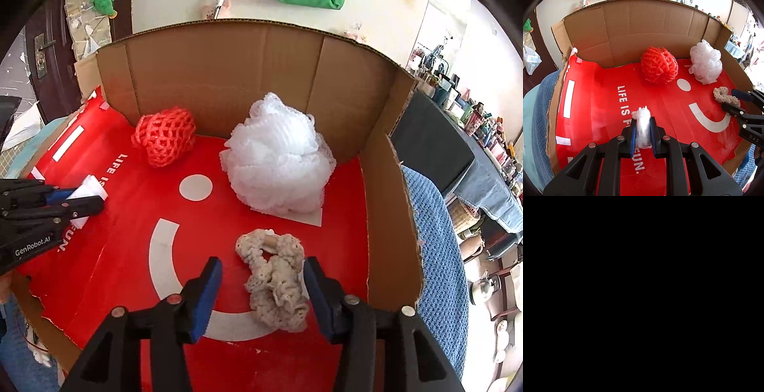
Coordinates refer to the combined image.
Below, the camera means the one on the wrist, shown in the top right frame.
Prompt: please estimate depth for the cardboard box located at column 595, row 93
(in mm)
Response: It's 134 millimeters away.

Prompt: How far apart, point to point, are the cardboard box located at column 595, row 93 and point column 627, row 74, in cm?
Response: Straight line: 7.3 centimeters.

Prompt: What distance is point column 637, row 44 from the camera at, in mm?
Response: Close to 156 millimeters.

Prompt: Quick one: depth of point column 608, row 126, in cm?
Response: Depth: 12.1 centimeters.

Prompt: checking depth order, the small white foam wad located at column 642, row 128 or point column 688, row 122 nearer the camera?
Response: the small white foam wad located at column 642, row 128

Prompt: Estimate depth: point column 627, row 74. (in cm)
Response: Roughly 17.6 centimeters.

